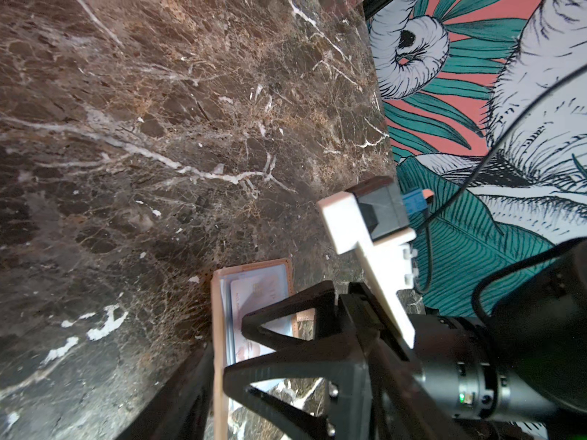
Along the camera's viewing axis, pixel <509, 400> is 14.1 centimetres out.
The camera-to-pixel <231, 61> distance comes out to 24.8 centimetres.
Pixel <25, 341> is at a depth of 12.4 centimetres.
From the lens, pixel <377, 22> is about 61.5 centimetres away.
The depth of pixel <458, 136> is 54.3 centimetres.
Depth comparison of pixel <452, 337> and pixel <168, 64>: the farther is pixel <168, 64>.
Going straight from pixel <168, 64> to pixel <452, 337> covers 27.8 centimetres.
